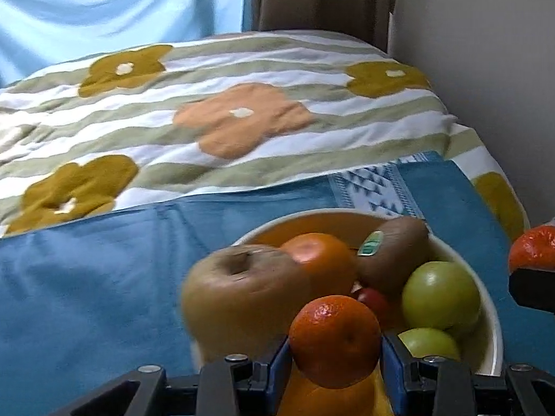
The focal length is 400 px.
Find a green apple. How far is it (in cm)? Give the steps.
Position in the image: (440, 293)
Opposite edges: (402, 293), (480, 297)
Size in the image = sqrt((480 - 402)**2 + (297 - 293)**2) = 78 px
Actual size ~ 5.3 cm
Depth = focal length * actual size / size in the image = 400 * 5.3 / 78 = 27.2 cm
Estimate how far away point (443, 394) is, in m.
0.087
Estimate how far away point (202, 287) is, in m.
0.198
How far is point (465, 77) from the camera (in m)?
1.023
